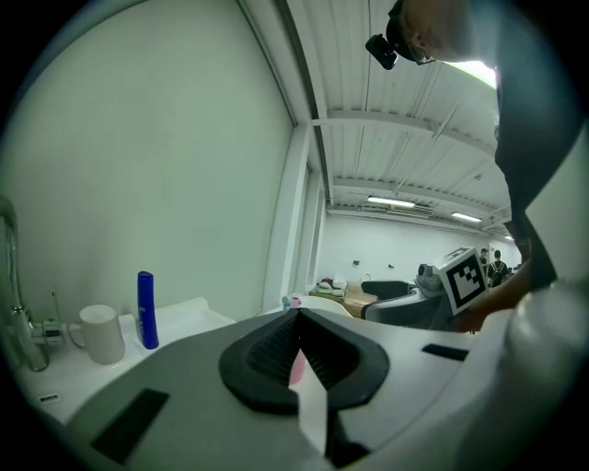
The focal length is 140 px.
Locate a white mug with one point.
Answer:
(100,334)

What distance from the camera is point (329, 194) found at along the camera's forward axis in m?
3.543

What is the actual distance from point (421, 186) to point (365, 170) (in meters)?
1.426

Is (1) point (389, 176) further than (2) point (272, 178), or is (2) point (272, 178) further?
(1) point (389, 176)

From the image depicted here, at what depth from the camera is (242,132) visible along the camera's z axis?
0.690 metres

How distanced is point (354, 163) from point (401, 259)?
3.199m

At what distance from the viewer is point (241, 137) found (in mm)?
695

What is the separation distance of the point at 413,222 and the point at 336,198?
248.6 centimetres

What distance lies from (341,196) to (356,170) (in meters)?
1.305

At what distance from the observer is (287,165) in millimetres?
1361

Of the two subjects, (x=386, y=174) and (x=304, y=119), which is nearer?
(x=304, y=119)

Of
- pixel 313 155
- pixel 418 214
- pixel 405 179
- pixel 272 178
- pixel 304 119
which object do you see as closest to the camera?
pixel 272 178

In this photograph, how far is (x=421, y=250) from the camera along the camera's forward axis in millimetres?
3433

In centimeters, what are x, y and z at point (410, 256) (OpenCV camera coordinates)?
(349.2, 58.1, 352.6)

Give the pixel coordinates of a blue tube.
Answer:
[145,309]

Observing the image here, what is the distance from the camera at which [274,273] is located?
1206mm

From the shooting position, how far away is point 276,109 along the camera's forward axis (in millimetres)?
1003

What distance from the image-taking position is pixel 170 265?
16.24 inches

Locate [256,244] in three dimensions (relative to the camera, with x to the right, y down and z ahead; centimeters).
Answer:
(-30.6, 5.4, 103.1)
